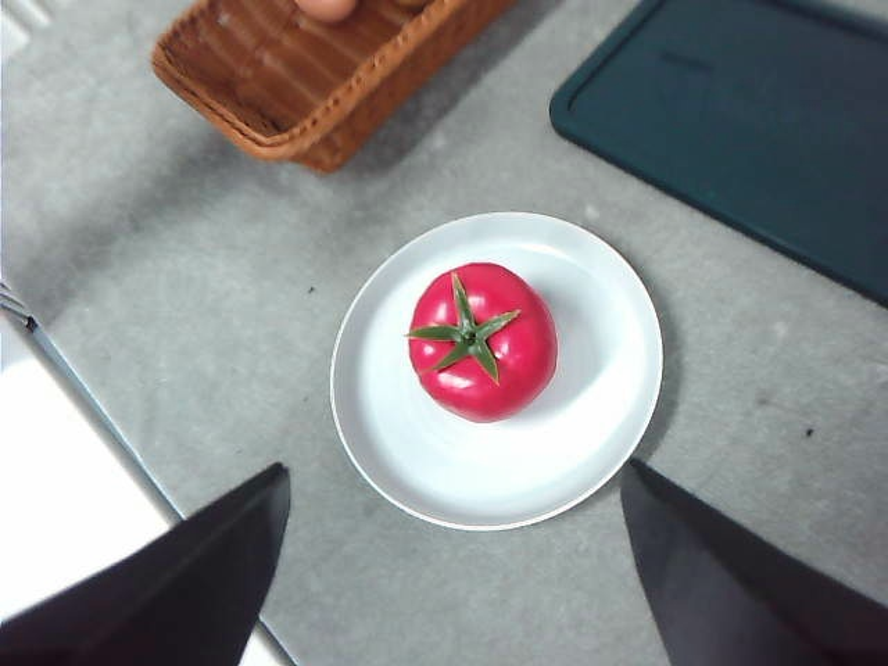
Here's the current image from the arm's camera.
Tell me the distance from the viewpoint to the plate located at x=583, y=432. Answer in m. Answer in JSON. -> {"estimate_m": 0.326}
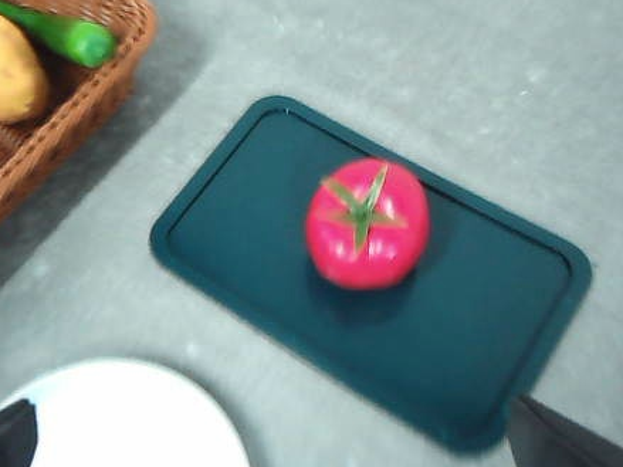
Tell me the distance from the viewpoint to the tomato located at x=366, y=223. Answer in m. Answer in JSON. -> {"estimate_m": 0.371}
